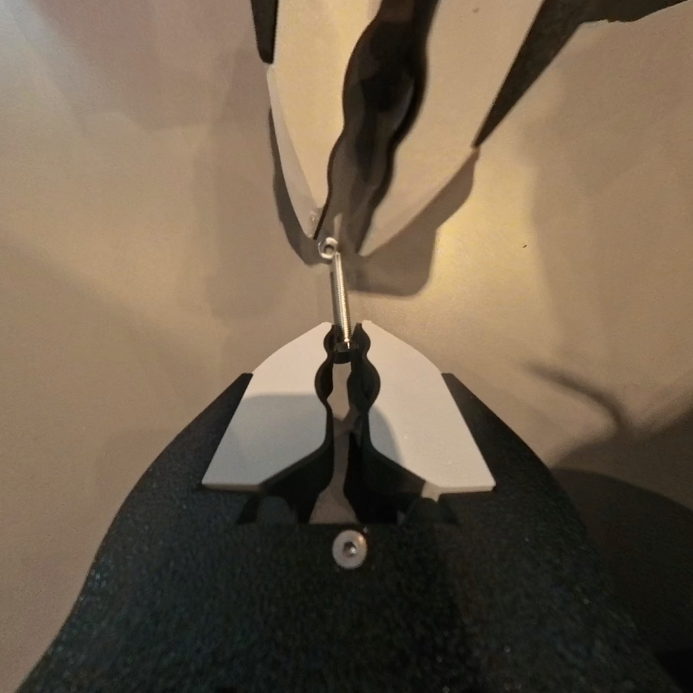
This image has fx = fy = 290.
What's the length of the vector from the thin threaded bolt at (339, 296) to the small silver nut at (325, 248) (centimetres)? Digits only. 2.9
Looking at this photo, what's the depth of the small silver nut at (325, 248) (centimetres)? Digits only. 14.4
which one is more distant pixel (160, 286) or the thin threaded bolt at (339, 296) pixel (160, 286)
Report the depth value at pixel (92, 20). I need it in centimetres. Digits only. 15.2
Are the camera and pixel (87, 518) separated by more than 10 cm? Yes
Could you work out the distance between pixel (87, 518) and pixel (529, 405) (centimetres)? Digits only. 23.8
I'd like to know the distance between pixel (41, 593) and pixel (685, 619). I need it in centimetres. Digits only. 33.0
